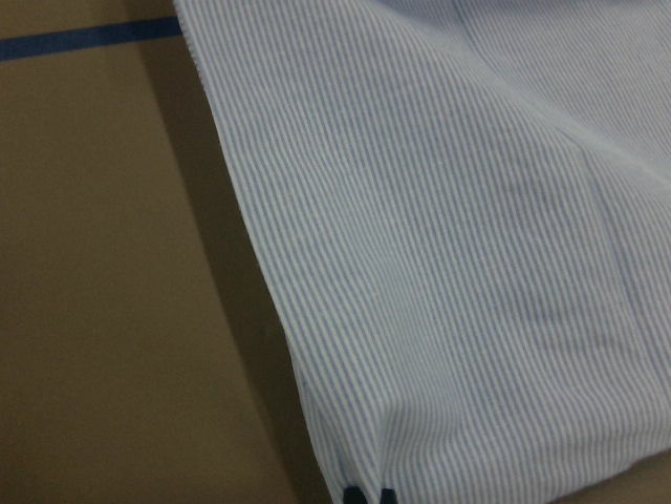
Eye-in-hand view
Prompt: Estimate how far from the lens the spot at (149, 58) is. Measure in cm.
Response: 19.8 cm.

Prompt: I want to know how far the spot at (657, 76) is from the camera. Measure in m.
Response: 0.236 m.

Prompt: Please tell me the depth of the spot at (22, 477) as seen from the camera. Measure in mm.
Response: 146 mm.

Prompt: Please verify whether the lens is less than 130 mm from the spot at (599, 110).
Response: No.

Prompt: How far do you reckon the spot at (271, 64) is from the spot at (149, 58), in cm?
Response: 5.4 cm.

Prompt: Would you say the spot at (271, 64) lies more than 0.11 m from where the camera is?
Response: Yes.

